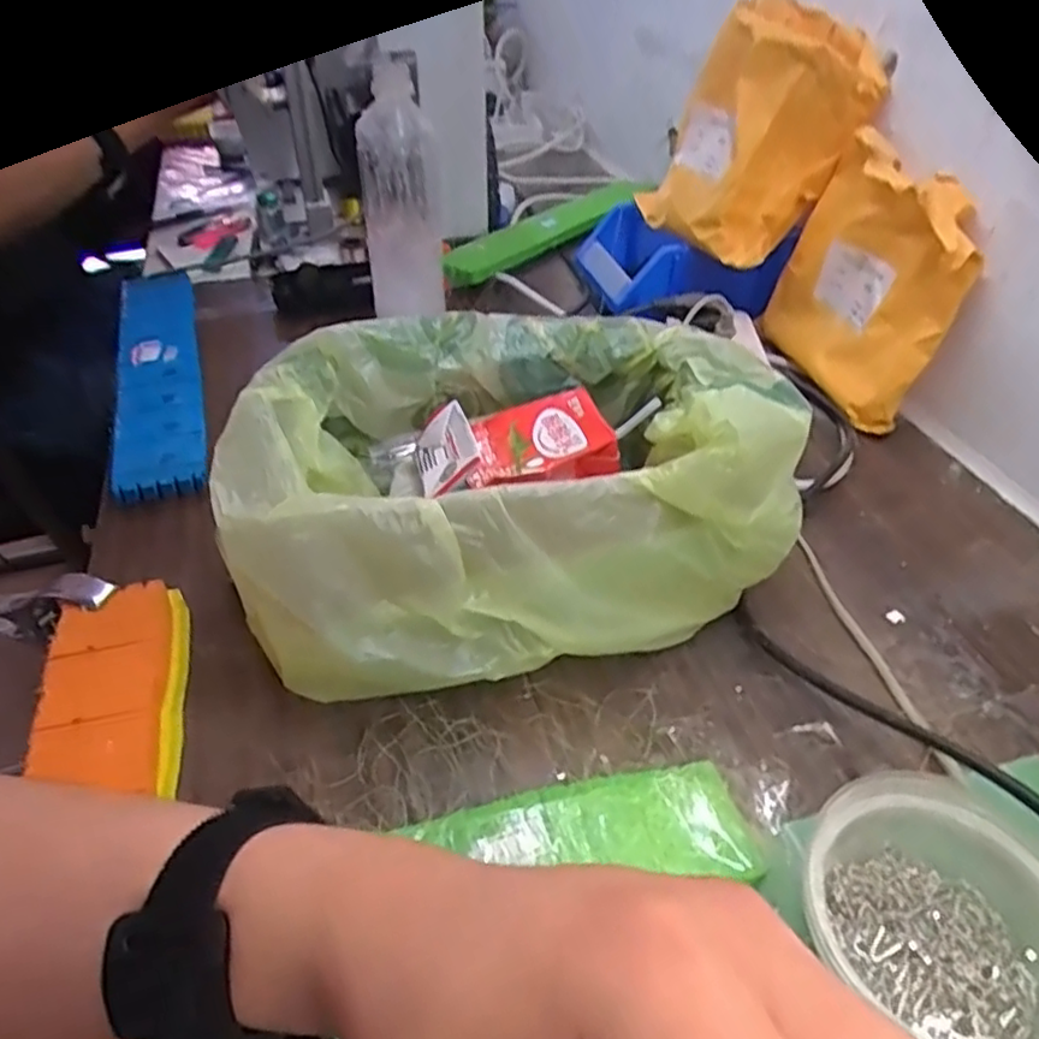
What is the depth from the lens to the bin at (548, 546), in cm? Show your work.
Opposite edges: (212, 513), (812, 426)
Actual size parallel to the image plane: about 33.9 cm
Apparent size = sqrt((812 - 212)^2 + (513 - 426)^2) = 606 px
Focal length: about 760 px
Distance = focal length * actual size / apparent size = 760 * 33.9 / 606 = 42.5 cm
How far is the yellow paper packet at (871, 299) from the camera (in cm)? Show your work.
Opposite edges: (950, 175), (828, 396)
Actual size parallel to the image plane: about 19.1 cm
Apparent size = sqrt((950 - 828)^2 + (396 - 175)^2) = 252 px
Distance = focal length * actual size / apparent size = 760 * 19.1 / 252 = 57.6 cm
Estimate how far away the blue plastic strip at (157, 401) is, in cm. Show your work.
Opposite edges: (159, 274), (157, 499)
Actual size parallel to the image plane: about 18.9 cm
Apparent size = sqrt((159 - 157)^2 + (499 - 274)^2) = 225 px
Distance = focal length * actual size / apparent size = 760 * 18.9 / 225 = 63.8 cm
